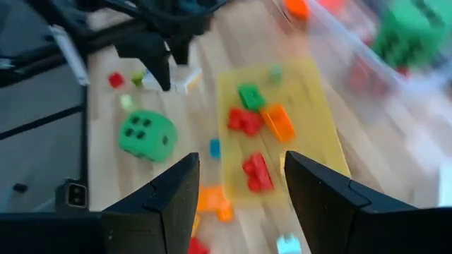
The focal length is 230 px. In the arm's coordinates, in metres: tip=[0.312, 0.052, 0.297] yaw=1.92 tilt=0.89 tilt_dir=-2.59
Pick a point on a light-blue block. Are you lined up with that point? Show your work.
Light-blue block: at (287, 243)
Going straight down, the gripper lands at: (277, 227)
Offset right in the picture ≈ 0.012 m
Offset up in the picture ≈ -0.025 m
Picture right, in the arm's axes = (cos(yaw), sin(yaw)) = (cos(1.92), sin(1.92)) = (-0.342, 0.940)
Picture up, in the arm's axes = (-sin(yaw), cos(yaw)) = (-0.940, -0.342)
Move = offset right × picture right + offset up × picture up = 0.012 × (-0.342, 0.940) + (-0.025) × (-0.940, -0.342) = (0.019, 0.020) m
Goal = tip + move = (0.312, 0.052) + (0.019, 0.020) = (0.331, 0.072) m
Distance to move = √(0.019² + 0.020²) = 0.028 m
Lined up (within 0.02 m)? 0.028 ≥ 0.02, so no
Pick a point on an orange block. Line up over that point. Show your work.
Orange block: at (277, 120)
Going straight down, the gripper lands at: (277, 227)
Offset right in the picture ≈ 0.018 m
Offset up in the picture ≈ 0.176 m
Picture right, in the arm's axes = (cos(yaw), sin(yaw)) = (cos(1.92), sin(1.92)) = (-0.342, 0.940)
Picture up, in the arm's axes = (-sin(yaw), cos(yaw)) = (-0.940, -0.342)
Move = offset right × picture right + offset up × picture up = 0.018 × (-0.342, 0.940) + 0.176 × (-0.940, -0.342) = (-0.172, -0.043) m
Goal = tip + move = (0.312, 0.052) + (-0.172, -0.043) = (0.140, 0.009) m
Distance to move = √((-0.172)² + (-0.043)²) = 0.177 m
Lined up to begin with (within 0.02 m)? 0.177 ≥ 0.02, so no
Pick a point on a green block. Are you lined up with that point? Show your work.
Green block: at (148, 136)
Going straight down, the gripper lands at: (277, 227)
Offset right in the picture ≈ -0.201 m
Offset up in the picture ≈ 0.141 m
Picture right, in the arm's axes = (cos(yaw), sin(yaw)) = (cos(1.92), sin(1.92)) = (-0.342, 0.940)
Picture up, in the arm's axes = (-sin(yaw), cos(yaw)) = (-0.940, -0.342)
Move = offset right × picture right + offset up × picture up = -0.201 × (-0.342, 0.940) + 0.141 × (-0.940, -0.342) = (-0.064, -0.237) m
Goal = tip + move = (0.312, 0.052) + (-0.064, -0.237) = (0.248, -0.185) m
Distance to move = √((-0.064)² + (-0.237)²) = 0.245 m
Lined up (within 0.02 m)? 0.245 ≥ 0.02, so no
